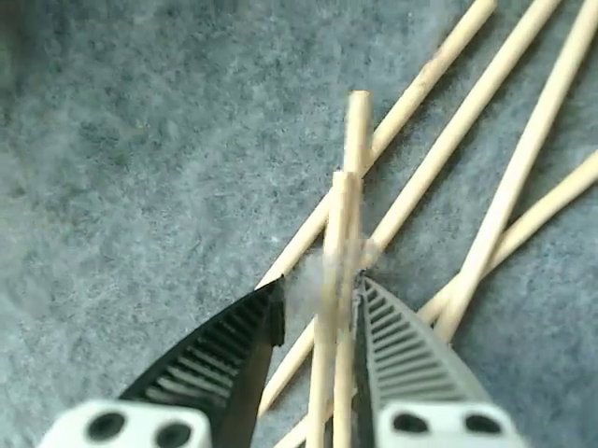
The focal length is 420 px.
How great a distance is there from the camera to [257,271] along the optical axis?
0.141 m

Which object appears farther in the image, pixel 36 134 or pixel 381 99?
pixel 36 134

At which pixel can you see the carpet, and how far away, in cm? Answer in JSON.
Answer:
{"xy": [140, 140], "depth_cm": 14.1}

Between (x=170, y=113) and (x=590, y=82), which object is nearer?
(x=590, y=82)

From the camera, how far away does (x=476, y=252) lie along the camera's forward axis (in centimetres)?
12.1

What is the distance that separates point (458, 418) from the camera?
0.241 feet

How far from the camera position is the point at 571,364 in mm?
127

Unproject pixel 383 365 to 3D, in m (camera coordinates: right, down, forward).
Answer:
(0.018, 0.031, 0.091)

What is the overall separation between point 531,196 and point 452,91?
0.038 meters

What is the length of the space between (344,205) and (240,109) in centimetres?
4.5

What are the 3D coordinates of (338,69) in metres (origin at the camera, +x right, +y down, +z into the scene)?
(0.012, -0.046, 0.126)

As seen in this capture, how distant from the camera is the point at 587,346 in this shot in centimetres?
12.6

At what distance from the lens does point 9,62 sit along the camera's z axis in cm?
14.5

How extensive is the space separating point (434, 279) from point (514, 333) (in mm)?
29

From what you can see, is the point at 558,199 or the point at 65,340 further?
the point at 65,340

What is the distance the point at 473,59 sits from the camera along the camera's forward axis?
0.391 feet

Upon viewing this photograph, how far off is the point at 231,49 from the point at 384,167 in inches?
2.34

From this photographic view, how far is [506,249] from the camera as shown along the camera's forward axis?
0.402 feet
